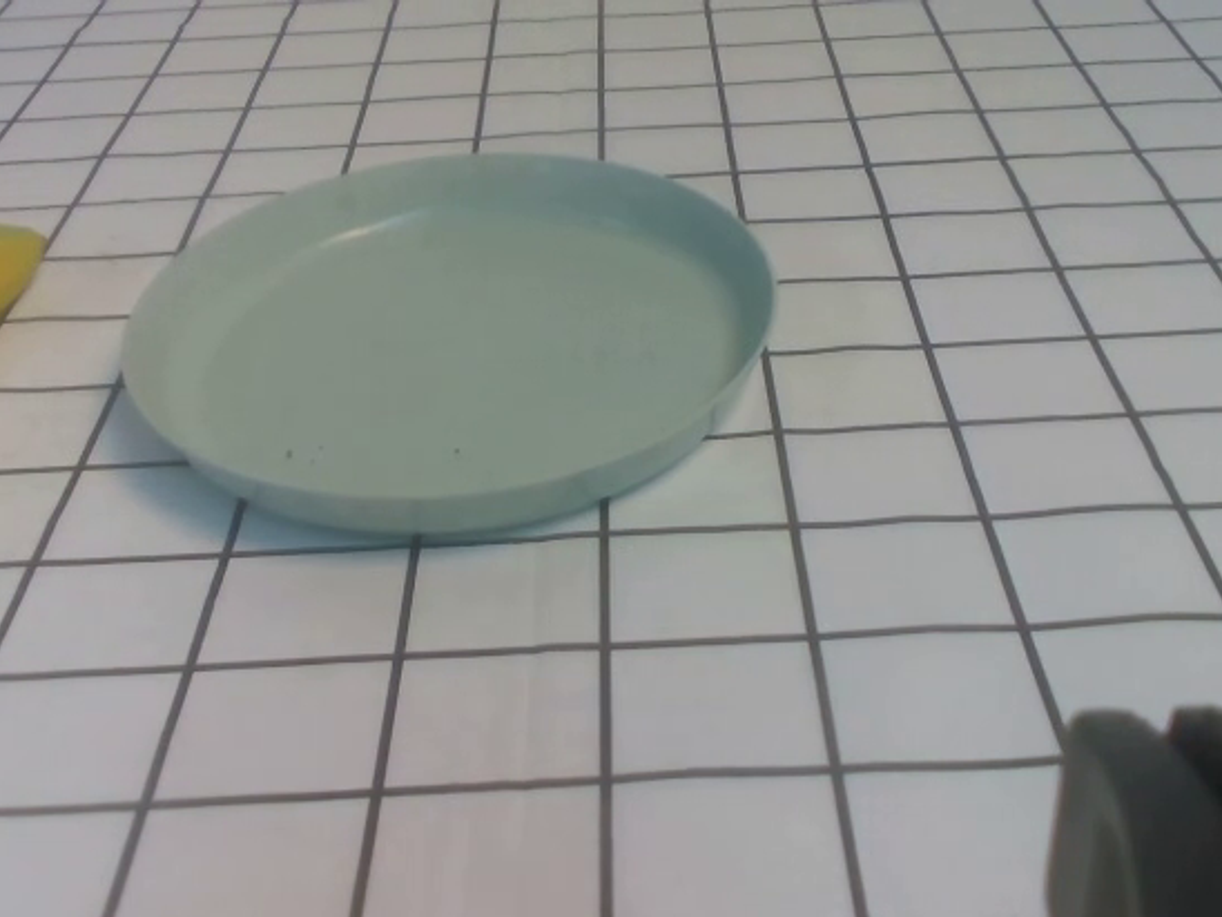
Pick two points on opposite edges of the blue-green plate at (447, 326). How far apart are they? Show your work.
Physical span ≈ 19.0 cm
Opposite edges: (123, 377), (772, 318)
Apparent span = sqrt((772 - 123)^2 + (377 - 318)^2) = 652 px
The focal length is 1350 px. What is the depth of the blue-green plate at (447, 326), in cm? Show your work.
Distance = focal length * physical span / apparent span = 1350 * 19.0 / 652 = 39.3 cm
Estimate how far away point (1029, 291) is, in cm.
44.6
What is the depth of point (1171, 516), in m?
0.360
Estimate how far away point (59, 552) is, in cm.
36.3
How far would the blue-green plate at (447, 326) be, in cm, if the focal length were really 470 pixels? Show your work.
Distance = focal length * physical span / apparent span = 470 * 19.0 / 652 = 13.7 cm
